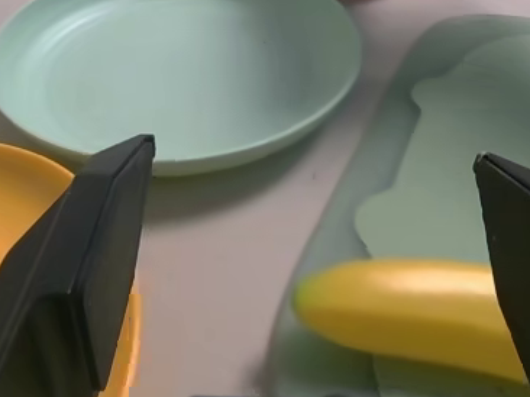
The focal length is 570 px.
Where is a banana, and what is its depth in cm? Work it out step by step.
Pixel: (430, 312)
Endpoints: (406, 358), (426, 259)
Apparent span = sqrt((426 - 406)^2 + (358 - 259)^2) = 101 px
Physical span ≈ 3.4 cm
Distance from the camera = focal length * physical span / apparent span = 570 * 3.4 / 101 = 19.2 cm
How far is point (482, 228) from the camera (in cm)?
25.7
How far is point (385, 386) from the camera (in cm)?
20.0
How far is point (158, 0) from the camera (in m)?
0.392
